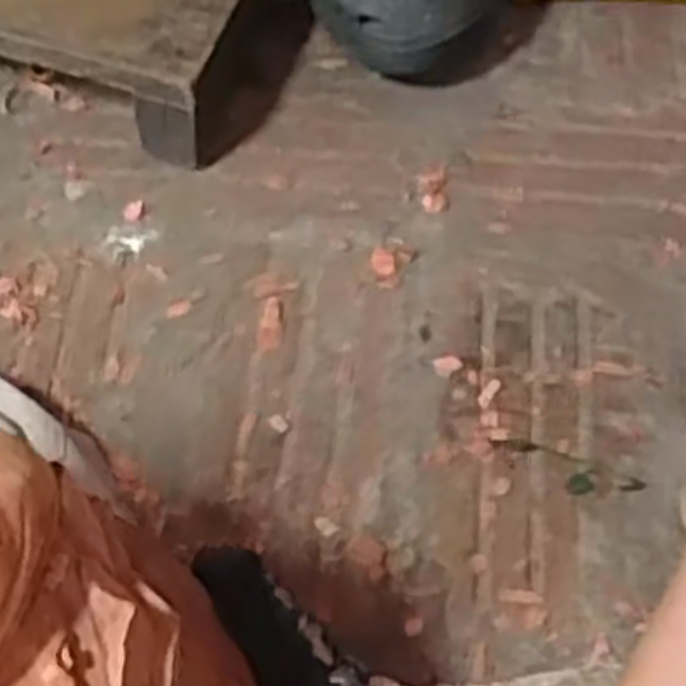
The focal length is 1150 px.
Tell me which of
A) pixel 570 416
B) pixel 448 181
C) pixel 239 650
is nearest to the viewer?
pixel 239 650

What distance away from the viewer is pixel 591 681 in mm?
438

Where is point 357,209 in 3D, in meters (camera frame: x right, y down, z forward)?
(0.006, -0.061, 0.560)

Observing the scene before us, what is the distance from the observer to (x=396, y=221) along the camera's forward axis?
0.557 metres

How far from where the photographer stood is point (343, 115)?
593mm

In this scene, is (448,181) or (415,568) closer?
(415,568)

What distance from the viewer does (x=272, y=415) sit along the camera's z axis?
503 mm

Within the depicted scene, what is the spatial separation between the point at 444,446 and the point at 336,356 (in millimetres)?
63

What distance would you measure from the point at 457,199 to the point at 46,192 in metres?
0.195

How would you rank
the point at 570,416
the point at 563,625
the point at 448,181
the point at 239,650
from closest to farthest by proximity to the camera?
the point at 239,650 → the point at 563,625 → the point at 570,416 → the point at 448,181

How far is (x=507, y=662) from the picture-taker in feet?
1.470

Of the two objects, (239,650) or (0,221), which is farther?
(0,221)

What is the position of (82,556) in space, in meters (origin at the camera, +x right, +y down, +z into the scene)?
(-0.069, 0.057, 0.298)

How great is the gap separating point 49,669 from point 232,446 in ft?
0.747

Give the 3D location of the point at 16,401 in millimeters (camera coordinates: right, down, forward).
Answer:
(-134, 23, 464)

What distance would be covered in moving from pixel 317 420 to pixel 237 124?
0.555 feet

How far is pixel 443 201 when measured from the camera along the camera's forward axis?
22.14 inches

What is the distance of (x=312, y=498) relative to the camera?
48.3 centimetres

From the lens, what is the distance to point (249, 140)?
22.74 inches

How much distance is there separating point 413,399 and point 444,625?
10.4 centimetres

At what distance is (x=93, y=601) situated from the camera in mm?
282

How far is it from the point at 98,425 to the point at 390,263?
155mm

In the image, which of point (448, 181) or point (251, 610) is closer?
point (251, 610)
